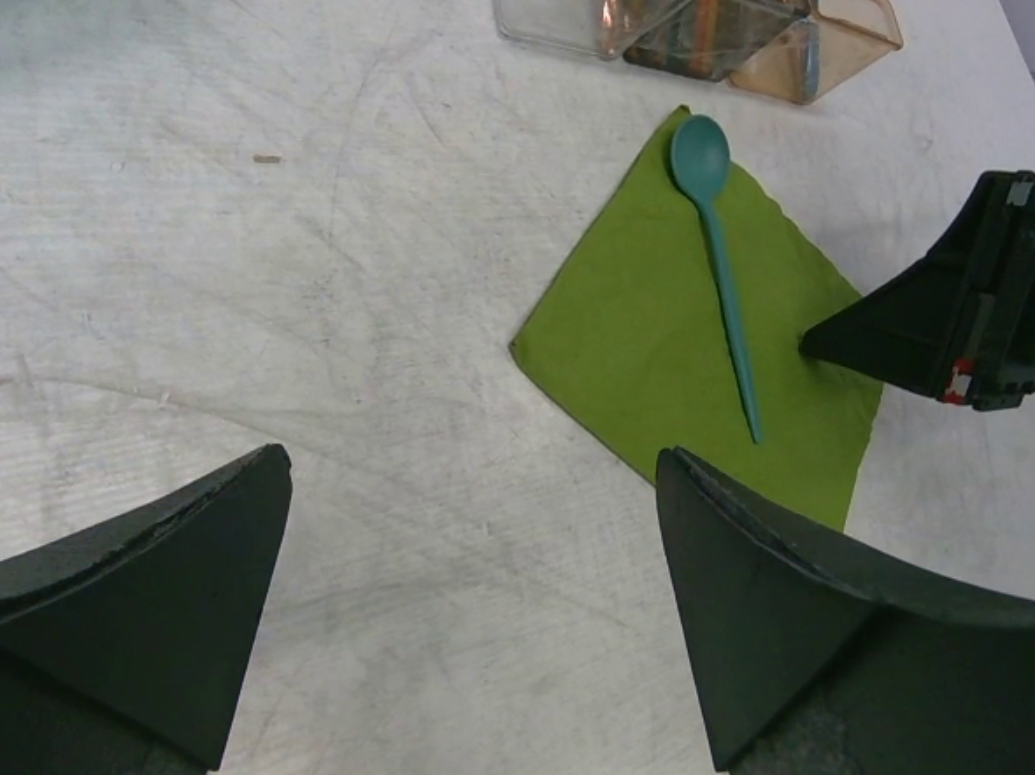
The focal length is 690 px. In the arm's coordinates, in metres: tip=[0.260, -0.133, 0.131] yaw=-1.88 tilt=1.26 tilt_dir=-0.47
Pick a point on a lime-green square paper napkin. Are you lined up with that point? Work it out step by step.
Lime-green square paper napkin: pixel (625, 342)
Where the gripper would land if lowered vertically: (339, 522)
Offset right in the image ≈ 0.128 m
Offset up in the image ≈ 0.093 m
Image right, in the arm's axes = (cos(yaw), sin(yaw)) = (cos(-1.88), sin(-1.88)) = (-0.304, -0.953)
Image up, in the arm's axes = (-sin(yaw), cos(yaw)) = (0.953, -0.304)
Move = offset right * image right + offset up * image up = 0.128 * (-0.304, -0.953) + 0.093 * (0.953, -0.304) = (0.050, -0.150) m
Target = tip + move = (0.260, -0.133) + (0.050, -0.150) = (0.310, -0.283) m
Distance to move = sqrt(0.050^2 + (-0.150)^2) = 0.158 m
Lined up (within 0.02 m)? 0.158 >= 0.02, so no
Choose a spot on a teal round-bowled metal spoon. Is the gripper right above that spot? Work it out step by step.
Teal round-bowled metal spoon: pixel (699, 149)
Where the gripper would land if lowered vertically: (339, 522)
Offset right in the image ≈ 0.175 m
Offset up in the image ≈ 0.211 m
Image right, in the arm's axes = (cos(yaw), sin(yaw)) = (cos(-1.88), sin(-1.88)) = (-0.304, -0.953)
Image up, in the arm's axes = (-sin(yaw), cos(yaw)) = (0.953, -0.304)
Move = offset right * image right + offset up * image up = 0.175 * (-0.304, -0.953) + 0.211 * (0.953, -0.304) = (0.148, -0.231) m
Target = tip + move = (0.260, -0.133) + (0.148, -0.231) = (0.408, -0.364) m
Distance to move = sqrt(0.148^2 + (-0.231)^2) = 0.274 m
Lined up (within 0.02 m)? 0.274 >= 0.02, so no
